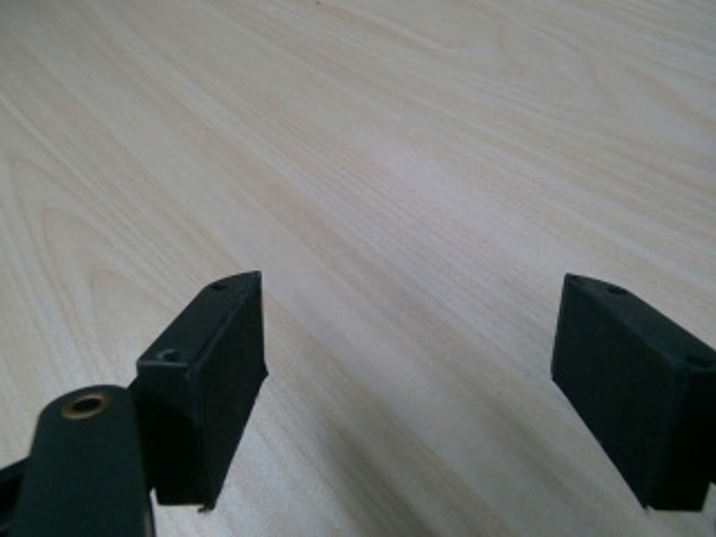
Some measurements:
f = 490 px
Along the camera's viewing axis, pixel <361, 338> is 0.136 metres out.
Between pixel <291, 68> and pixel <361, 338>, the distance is 0.130 metres.
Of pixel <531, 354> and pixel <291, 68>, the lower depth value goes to pixel <531, 354>.
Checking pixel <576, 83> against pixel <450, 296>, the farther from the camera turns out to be pixel <576, 83>.
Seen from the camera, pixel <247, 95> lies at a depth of 0.202 metres.
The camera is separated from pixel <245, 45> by 0.222 metres.
